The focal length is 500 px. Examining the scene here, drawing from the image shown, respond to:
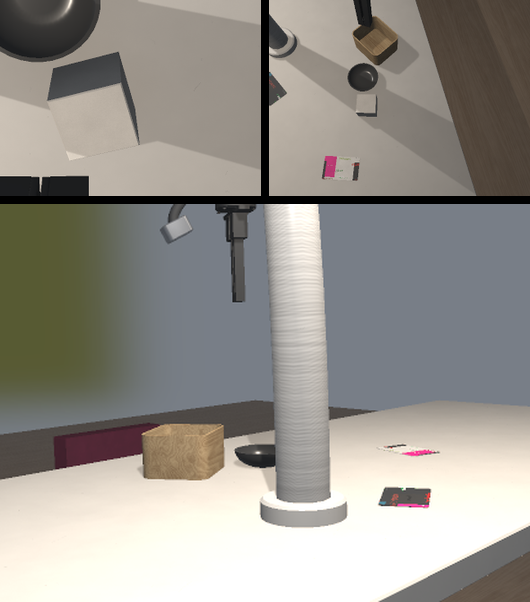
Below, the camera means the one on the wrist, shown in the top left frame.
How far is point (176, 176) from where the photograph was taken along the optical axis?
400mm

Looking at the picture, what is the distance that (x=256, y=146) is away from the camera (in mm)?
389

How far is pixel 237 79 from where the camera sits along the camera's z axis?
0.360m

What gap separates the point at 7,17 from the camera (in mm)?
320

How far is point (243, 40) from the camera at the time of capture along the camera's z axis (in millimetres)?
345

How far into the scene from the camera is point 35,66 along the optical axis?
13.60 inches

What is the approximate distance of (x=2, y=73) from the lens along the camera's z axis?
1.138 ft

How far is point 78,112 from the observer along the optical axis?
1.018 ft
